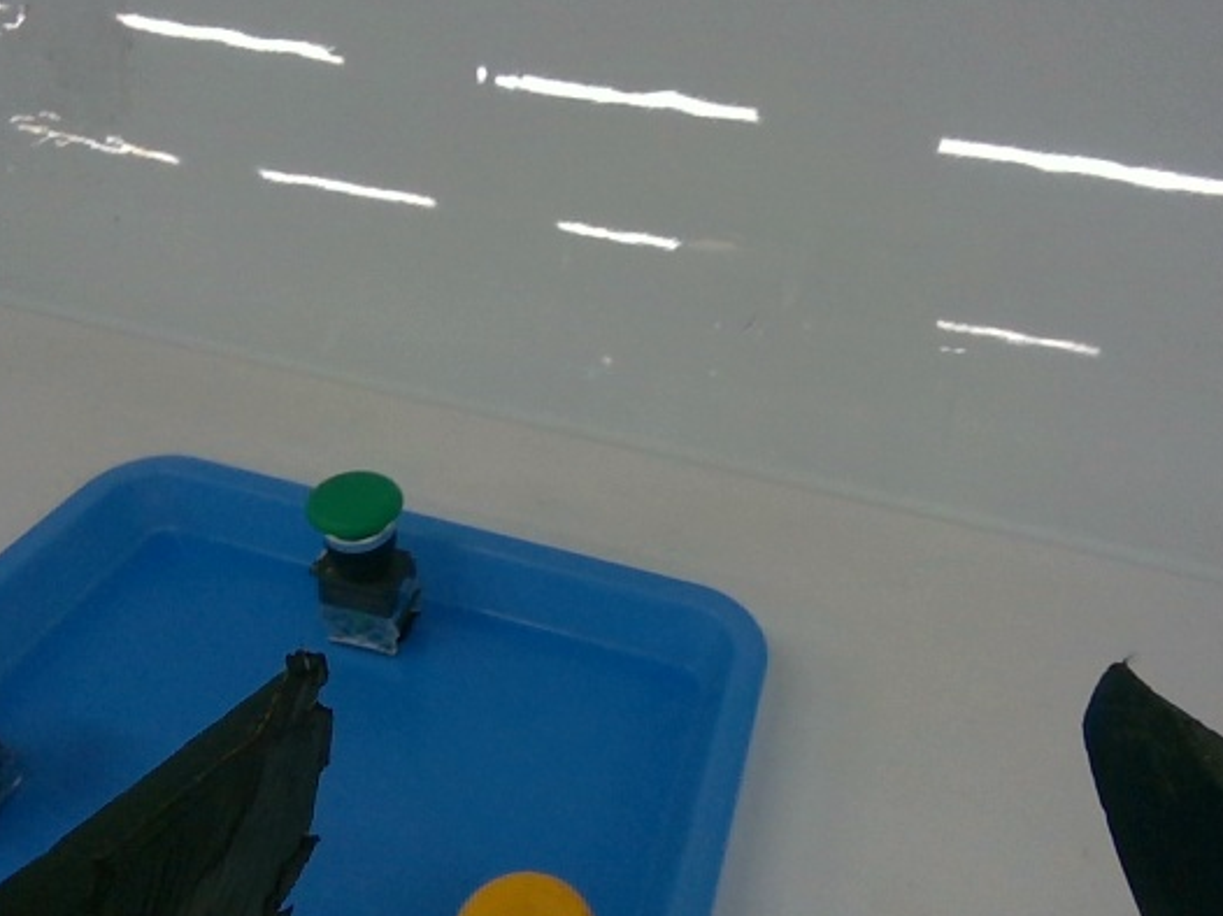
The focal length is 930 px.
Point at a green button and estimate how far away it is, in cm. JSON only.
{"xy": [352, 505], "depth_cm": 36.6}
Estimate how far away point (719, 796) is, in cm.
32.7
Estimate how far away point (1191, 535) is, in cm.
49.8
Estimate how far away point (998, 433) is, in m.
0.51
